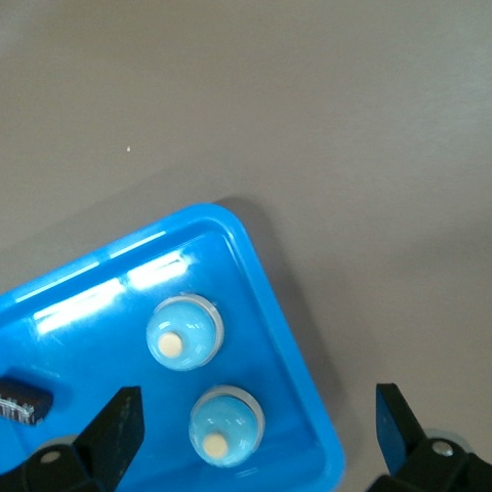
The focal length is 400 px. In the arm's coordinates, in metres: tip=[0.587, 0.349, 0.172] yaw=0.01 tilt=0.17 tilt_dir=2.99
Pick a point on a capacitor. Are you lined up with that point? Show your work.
Capacitor: at (11, 400)
Spot straight below the gripper: (305, 298)
Gap right in the image: about -0.264 m
Gap up in the image: about -0.091 m
Image right, in the arm's axes = (cos(yaw), sin(yaw)) = (cos(0.01), sin(0.01)) = (1.000, 0.010)
Image up, in the arm's axes = (-sin(yaw), cos(yaw)) = (-0.010, 1.000)
Move = gap right * image right + gap up * image up = -0.264 * (1.000, 0.010) + (-0.091) * (-0.010, 1.000) = (-0.263, -0.094) m
Target = tip + move = (0.587, 0.349) + (-0.263, -0.094) = (0.324, 0.255) m
Distance to move = sqrt((-0.263)^2 + (-0.094)^2) = 0.279 m
Lined up (within 0.02 m)? 0.279 >= 0.02, so no
